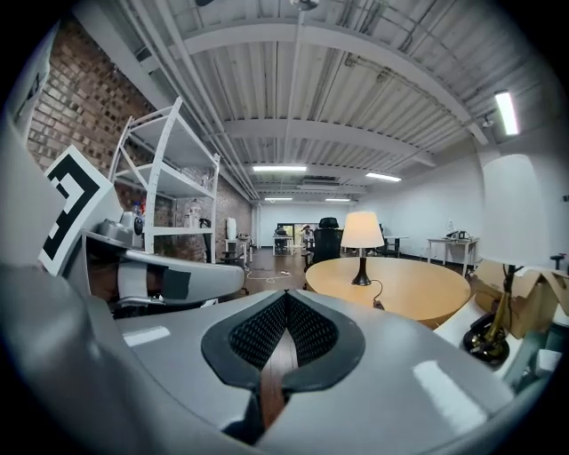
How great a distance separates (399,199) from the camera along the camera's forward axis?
3814 mm

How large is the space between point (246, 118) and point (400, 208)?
16.975 ft

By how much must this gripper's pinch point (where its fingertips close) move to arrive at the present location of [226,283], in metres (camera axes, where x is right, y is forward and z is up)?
(-0.048, 0.004, -0.001)

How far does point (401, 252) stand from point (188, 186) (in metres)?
5.72

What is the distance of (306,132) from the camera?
2.15m

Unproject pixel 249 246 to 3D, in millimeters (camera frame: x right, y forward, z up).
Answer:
(-1116, 3917, -696)

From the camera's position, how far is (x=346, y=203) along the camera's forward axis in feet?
17.70

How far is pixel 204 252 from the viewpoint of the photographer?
2.30 meters

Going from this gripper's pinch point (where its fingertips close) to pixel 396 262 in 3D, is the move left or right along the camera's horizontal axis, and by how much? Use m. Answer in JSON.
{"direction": "right", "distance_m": 0.917}

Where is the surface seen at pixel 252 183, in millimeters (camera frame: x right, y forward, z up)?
(-1323, 5085, 1582)

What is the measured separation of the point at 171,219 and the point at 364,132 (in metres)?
3.65

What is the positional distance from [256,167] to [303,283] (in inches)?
103.41

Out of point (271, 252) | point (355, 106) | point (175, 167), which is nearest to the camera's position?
point (175, 167)

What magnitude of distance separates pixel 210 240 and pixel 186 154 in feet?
3.81

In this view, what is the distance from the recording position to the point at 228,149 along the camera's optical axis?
2716 millimetres

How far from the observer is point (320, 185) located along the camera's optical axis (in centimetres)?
475.0

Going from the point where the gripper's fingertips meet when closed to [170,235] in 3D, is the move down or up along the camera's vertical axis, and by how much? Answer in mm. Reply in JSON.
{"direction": "down", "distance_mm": 110}

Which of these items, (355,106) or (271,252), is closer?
(355,106)

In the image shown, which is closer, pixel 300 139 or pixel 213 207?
pixel 213 207

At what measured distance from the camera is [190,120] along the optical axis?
61.03 inches

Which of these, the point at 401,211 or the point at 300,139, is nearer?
the point at 300,139

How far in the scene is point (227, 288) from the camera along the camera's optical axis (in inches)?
4.36

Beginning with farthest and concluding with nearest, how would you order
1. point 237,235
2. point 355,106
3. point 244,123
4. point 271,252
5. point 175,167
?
point 271,252 > point 237,235 > point 244,123 > point 355,106 > point 175,167

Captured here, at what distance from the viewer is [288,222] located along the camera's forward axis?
5.36 metres

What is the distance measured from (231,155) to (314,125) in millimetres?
2043

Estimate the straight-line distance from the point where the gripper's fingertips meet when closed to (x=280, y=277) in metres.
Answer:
2.84

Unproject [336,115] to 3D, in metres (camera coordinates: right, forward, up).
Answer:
(0.897, 1.942, 1.933)
